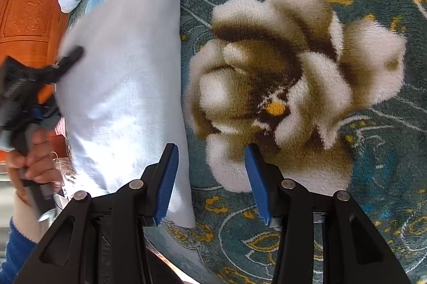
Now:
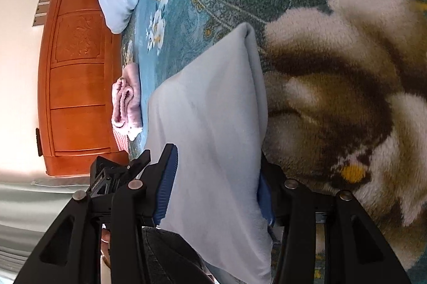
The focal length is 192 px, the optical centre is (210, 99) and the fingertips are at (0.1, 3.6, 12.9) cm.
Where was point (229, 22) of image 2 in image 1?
[184, 3]
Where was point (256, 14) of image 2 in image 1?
out of view
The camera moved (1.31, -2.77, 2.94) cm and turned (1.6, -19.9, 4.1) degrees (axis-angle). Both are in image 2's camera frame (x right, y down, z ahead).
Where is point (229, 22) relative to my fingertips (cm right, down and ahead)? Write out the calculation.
Same point in image 1: (184, 3)
Lens distortion: too large to triangulate
Depth by eye ≈ 13.9 cm
Right of the camera ≈ 1.5 cm
Down from the camera ≈ -5.9 cm
From the fingertips = (right, down, depth) - fingertips = (1.5, -5.9, 13.9) - (0.1, 3.6, 12.9) = (1.4, -9.5, 1.0) cm
Between the fingers? no
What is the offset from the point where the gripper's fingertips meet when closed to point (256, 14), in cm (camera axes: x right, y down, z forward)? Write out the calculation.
Same point in image 1: out of view, so can't triangulate
Depth by eye ≈ 11.2 cm
Right of the camera ≈ 2.9 cm
Down from the camera ≈ -5.5 cm
From the fingertips = (right, down, depth) - fingertips = (2.9, -5.5, 11.2) - (0.1, 3.6, 12.9) = (2.8, -9.1, -1.7) cm
Between the fingers? no
